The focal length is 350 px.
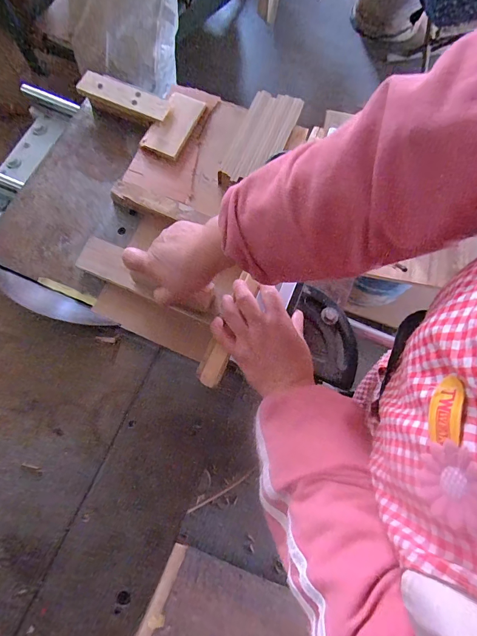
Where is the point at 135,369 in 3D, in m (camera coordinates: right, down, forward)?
(-0.131, 0.065, 0.443)

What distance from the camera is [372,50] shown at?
1661 mm

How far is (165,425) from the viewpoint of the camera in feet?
1.413

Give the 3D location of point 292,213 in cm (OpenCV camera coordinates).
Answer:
(4.4, -8.5, 28.5)

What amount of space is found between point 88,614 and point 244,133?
0.639m

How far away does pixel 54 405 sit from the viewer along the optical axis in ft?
1.393

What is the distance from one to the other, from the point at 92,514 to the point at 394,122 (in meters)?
0.470

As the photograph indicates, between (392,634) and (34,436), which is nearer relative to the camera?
(392,634)

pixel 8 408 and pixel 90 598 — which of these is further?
pixel 8 408

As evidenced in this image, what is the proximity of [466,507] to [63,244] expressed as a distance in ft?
1.674

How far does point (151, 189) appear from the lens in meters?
0.491

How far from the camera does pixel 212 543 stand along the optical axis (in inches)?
40.21

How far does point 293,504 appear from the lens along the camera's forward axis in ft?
0.930

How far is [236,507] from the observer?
108.2 centimetres

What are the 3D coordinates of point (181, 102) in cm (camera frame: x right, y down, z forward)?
(-8.8, -33.1, 53.4)

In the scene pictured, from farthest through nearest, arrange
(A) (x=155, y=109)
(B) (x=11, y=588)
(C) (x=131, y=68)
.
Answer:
(C) (x=131, y=68) > (A) (x=155, y=109) > (B) (x=11, y=588)

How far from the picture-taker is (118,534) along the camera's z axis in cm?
39.0

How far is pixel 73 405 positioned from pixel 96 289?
5.94 inches

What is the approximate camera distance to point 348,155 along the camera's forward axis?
0.818ft

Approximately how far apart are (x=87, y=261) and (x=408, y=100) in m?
0.396

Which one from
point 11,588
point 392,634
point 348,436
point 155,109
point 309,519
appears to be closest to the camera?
point 392,634

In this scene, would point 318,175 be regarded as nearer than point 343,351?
Yes

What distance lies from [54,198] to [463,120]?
49.9 centimetres
